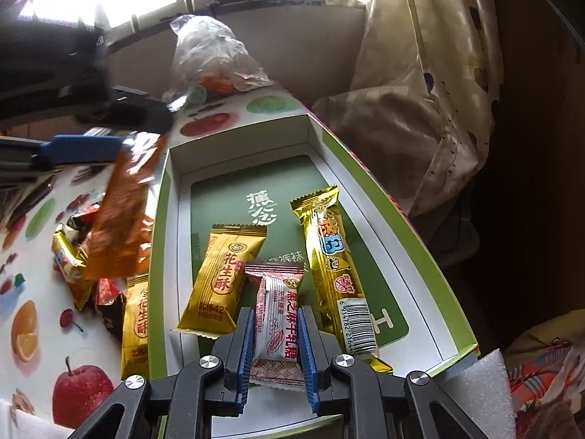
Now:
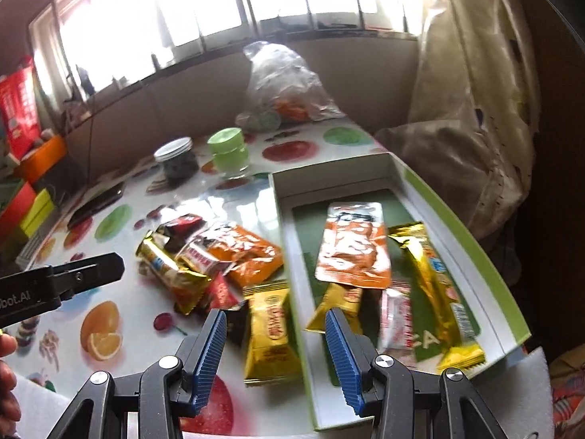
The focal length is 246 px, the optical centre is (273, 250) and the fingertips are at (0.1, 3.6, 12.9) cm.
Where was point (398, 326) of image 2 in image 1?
[276, 330]
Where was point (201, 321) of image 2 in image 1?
[93, 317]
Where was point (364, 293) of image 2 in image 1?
[244, 282]
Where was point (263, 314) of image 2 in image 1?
[134, 309]
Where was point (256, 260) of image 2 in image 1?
[143, 247]
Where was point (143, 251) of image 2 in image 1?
[54, 245]
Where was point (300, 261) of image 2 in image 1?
[187, 244]
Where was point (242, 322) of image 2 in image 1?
[120, 318]
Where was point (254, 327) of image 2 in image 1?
[125, 323]
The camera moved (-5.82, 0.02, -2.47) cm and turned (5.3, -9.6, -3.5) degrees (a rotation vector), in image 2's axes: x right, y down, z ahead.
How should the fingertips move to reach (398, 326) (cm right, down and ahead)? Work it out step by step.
Same point in image 1: (276, 330)
Lens distortion: too large to triangulate
Depth by eye ~ 13.4 cm
Right of the camera ~ 7.8 cm
Down from the camera ~ 4.8 cm
From the fingertips = (right, down, depth) - fingertips = (7.8, 4.8, 13.4) - (0.1, 3.6, 12.9) = (7.7, 1.2, 0.5) cm
Would closing now pinch that exact spot? no
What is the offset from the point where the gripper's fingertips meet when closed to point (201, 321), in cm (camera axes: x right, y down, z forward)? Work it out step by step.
Same point in image 1: (93, 317)
Lens distortion: too large to triangulate
Depth by eye ~ 19.3 cm
Right of the camera ~ -6.0 cm
Down from the camera ~ 6.0 cm
From the fingertips = (right, down, depth) - fingertips = (-6.0, 6.0, 19.3) - (0.1, 3.6, 12.9) = (-6.1, 2.4, 6.4) cm
Would closing now pinch that exact spot? no
